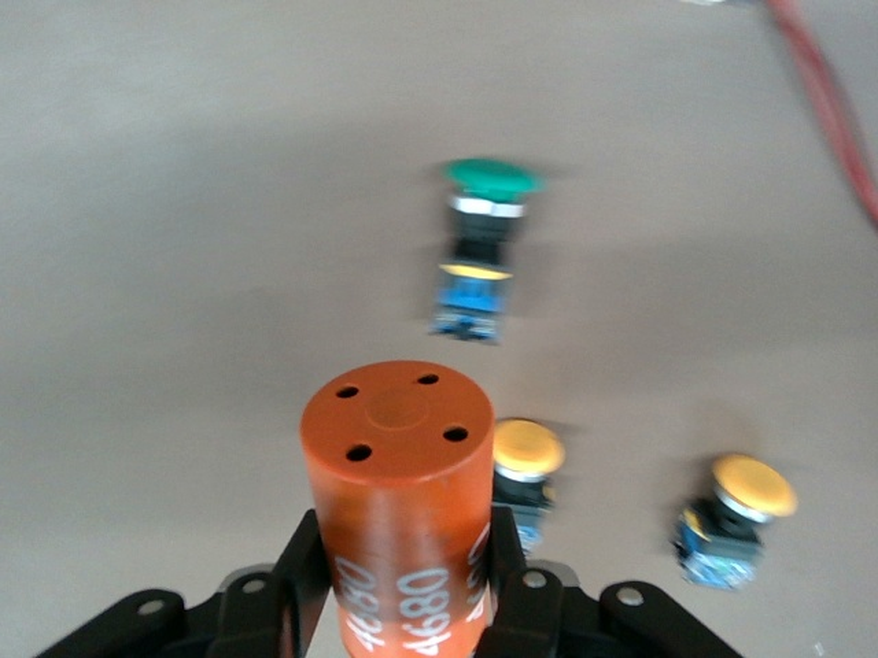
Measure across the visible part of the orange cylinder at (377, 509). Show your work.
Real size ≈ 4.0 cm
Endpoints: (316, 509), (490, 509)
Size in the image = 490 - 316 = 174 px
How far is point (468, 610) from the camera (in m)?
0.131
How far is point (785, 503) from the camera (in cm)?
28.0
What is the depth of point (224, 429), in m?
0.321
